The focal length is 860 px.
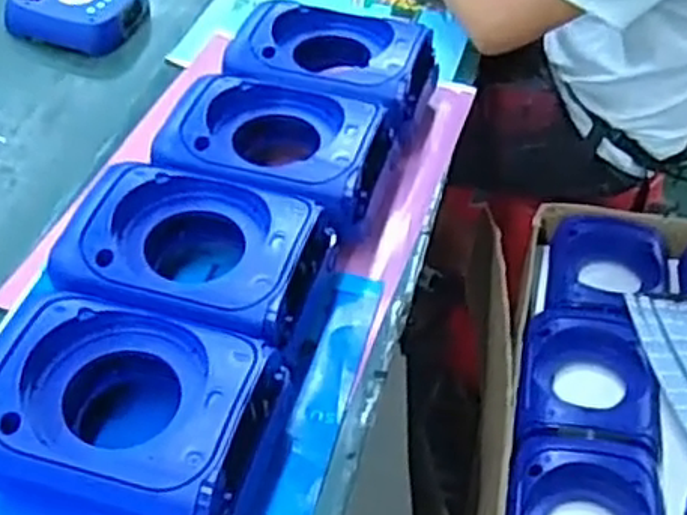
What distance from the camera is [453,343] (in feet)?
5.190

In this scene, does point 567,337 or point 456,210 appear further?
point 456,210

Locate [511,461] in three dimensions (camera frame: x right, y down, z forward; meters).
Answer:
(0.197, 0.239, 1.002)

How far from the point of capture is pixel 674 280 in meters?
1.264

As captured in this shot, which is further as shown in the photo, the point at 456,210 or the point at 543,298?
the point at 456,210

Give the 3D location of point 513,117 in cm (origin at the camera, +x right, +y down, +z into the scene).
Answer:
(24.9, -20.5, 128.5)

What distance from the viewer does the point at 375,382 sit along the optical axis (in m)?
0.787

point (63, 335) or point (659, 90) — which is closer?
point (63, 335)

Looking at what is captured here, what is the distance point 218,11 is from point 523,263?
1.858ft

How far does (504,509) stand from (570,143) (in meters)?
0.559

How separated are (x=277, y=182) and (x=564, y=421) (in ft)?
1.613

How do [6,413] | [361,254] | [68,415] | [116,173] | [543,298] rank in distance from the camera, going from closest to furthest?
[6,413]
[68,415]
[116,173]
[361,254]
[543,298]

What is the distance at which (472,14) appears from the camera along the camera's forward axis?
3.602ft

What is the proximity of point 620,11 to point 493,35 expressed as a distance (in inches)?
5.99

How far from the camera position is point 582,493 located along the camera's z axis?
3.177 ft

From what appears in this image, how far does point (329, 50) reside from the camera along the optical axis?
105.6cm

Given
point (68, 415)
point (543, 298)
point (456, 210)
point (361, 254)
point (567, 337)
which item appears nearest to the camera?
point (68, 415)

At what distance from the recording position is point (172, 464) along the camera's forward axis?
0.630 metres

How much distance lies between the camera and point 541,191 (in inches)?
50.95

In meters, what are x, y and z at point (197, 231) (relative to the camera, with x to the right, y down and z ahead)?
(-0.149, -0.026, 0.882)

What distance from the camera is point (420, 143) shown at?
1.020m

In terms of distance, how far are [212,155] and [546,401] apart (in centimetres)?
52.3

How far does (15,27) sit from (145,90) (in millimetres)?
220
